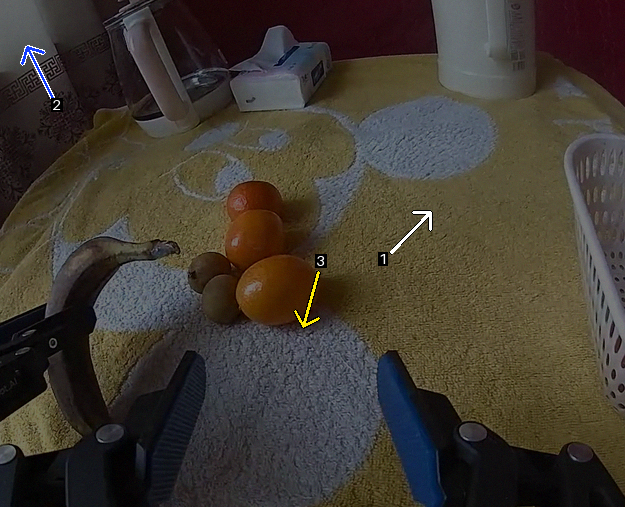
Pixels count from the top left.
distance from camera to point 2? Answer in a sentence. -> The camera's distance to point 2 comes out to 56.9 centimeters.
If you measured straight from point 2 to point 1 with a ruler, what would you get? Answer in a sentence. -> In the real scene, point 2 and point 1 are separated by 88.1 centimeters, point to point.
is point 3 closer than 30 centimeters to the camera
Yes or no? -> Yes
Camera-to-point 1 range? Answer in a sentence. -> From the lens, point 1 is about 25.2 centimeters away.
